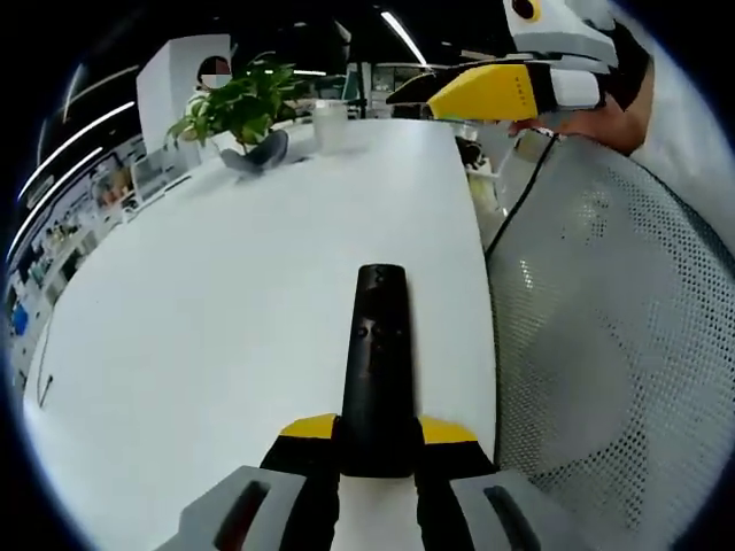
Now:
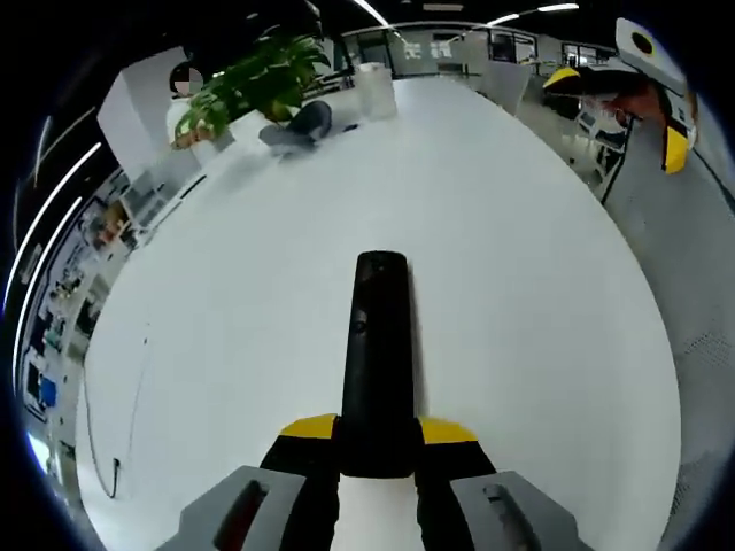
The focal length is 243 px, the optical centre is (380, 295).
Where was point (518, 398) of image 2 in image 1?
[216, 406]
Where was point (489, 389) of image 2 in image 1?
[204, 388]
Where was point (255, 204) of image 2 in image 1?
[193, 216]
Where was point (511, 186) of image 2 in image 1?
[365, 228]
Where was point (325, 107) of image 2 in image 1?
[285, 138]
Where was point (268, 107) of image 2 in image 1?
[238, 130]
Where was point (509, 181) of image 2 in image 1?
[368, 223]
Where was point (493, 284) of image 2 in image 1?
[258, 312]
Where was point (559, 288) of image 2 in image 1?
[317, 332]
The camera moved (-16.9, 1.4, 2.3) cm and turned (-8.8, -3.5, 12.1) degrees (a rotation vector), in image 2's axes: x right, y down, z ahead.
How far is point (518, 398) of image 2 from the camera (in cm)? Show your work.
In image 1: (216, 406)
Lens distortion: too large to triangulate
Depth ~ 11.9 cm
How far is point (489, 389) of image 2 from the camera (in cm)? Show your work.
In image 1: (204, 388)
Lens distortion: too large to triangulate
Depth ~ 12.7 cm
